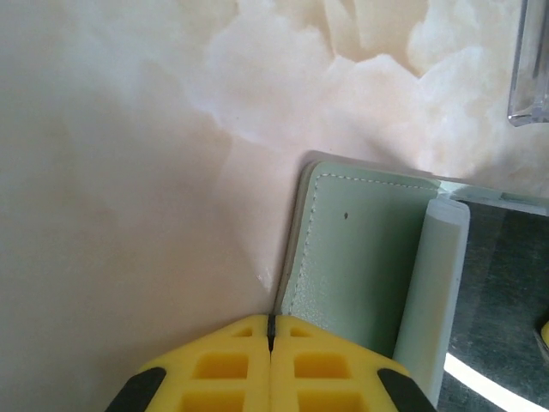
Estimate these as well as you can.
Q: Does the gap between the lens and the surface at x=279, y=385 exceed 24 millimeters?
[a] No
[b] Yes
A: [b]
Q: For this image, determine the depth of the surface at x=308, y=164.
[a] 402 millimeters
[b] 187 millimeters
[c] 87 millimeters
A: [c]
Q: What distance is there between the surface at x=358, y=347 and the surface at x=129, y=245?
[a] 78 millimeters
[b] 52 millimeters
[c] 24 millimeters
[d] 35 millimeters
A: [b]
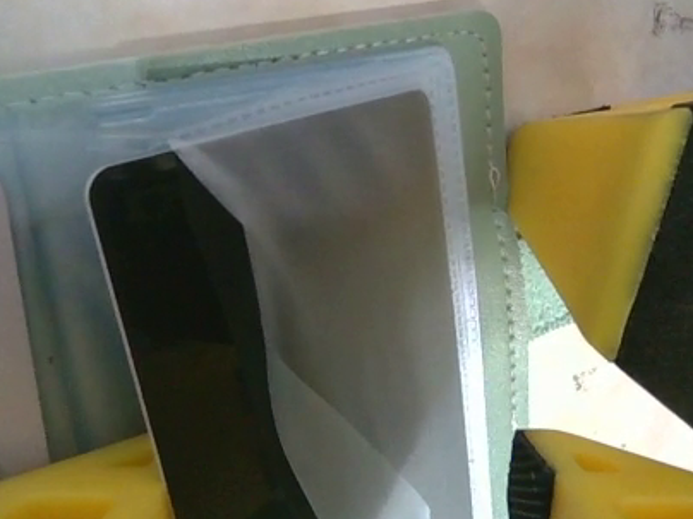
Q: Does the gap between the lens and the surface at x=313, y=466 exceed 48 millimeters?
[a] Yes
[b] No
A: [a]
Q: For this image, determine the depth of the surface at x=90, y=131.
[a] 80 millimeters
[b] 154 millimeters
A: [a]
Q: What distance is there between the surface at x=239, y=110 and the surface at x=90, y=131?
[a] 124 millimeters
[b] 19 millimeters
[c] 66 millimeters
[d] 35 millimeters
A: [b]
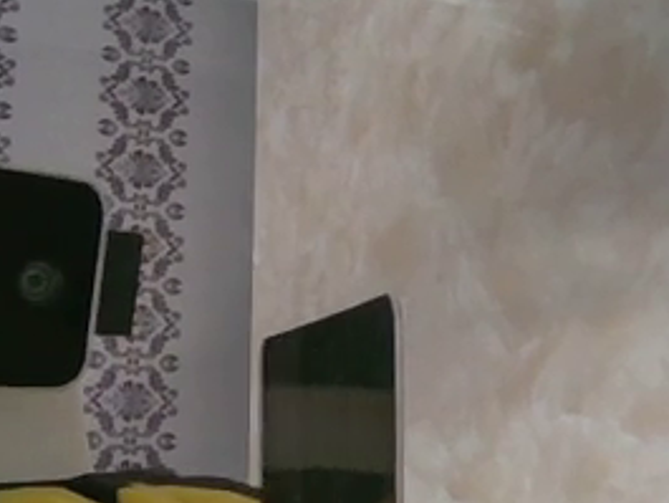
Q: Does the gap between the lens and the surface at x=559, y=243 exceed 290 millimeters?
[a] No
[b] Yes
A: [b]
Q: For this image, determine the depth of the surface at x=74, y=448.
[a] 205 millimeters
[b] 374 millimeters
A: [a]
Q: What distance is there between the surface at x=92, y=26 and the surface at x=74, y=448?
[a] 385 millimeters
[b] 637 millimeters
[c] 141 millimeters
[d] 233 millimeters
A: [b]
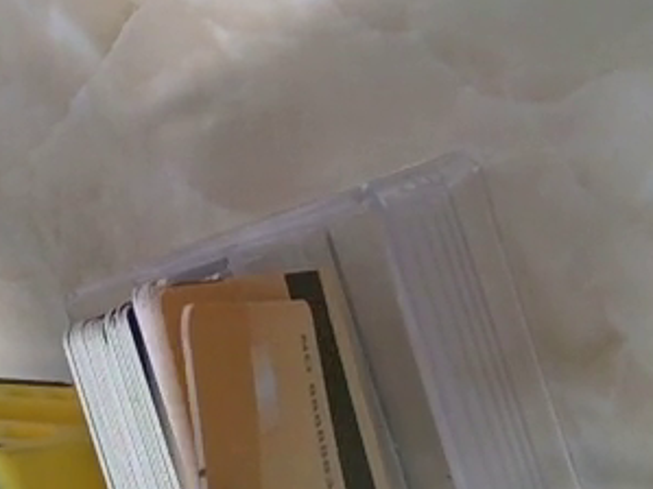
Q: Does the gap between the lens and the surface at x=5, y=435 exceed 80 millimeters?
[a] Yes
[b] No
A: [a]
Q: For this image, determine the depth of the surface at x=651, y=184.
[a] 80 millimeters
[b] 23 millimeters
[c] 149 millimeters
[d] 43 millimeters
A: [c]
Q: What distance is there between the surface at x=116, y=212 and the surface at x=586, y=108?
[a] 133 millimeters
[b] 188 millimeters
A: [a]
